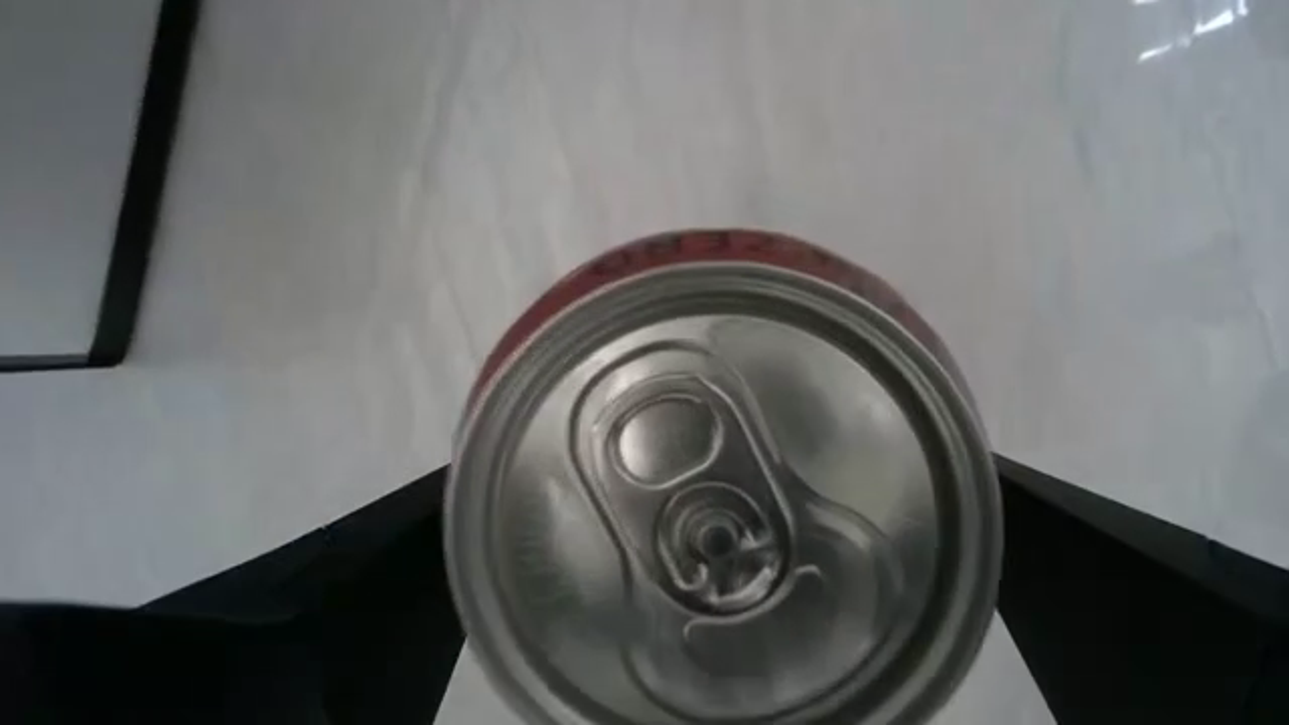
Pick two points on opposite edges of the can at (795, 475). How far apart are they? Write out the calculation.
Actual span ≈ 6.1 cm
Endpoints: (449, 478), (993, 474)
Span in pixels = √((993 − 449)² + (478 − 474)²) = 544 px
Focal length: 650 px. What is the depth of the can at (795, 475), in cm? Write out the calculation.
Depth = focal length × actual span ÷ span in pixels = 650 × 6.1 ÷ 544 = 7.3 cm
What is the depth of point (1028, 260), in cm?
18.0
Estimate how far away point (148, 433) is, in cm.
19.7
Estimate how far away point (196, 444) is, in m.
0.196
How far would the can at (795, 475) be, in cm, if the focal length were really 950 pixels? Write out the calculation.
Depth = focal length × actual span ÷ span in pixels = 950 × 6.1 ÷ 544 = 10.7 cm
